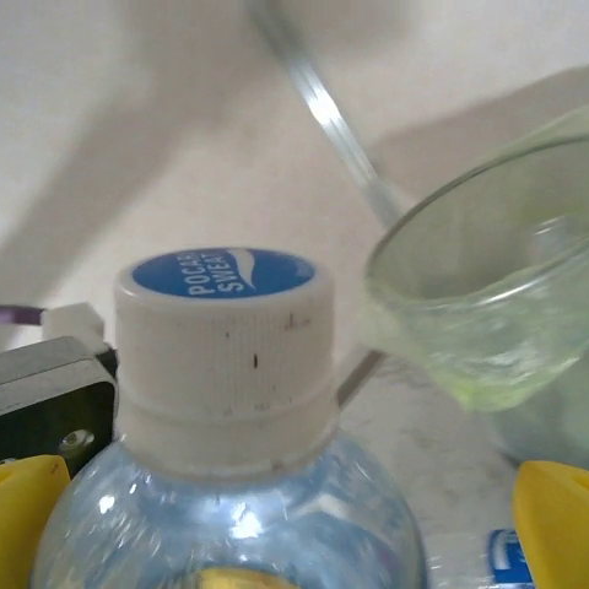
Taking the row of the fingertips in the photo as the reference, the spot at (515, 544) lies below it.
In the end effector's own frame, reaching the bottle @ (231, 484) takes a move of 0.8 cm to the left, 2.1 cm up and 2.0 cm back.
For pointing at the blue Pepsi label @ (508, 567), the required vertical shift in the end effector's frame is down.
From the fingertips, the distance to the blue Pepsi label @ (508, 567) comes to 42.3 cm.
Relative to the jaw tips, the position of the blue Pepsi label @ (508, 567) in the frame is lower.
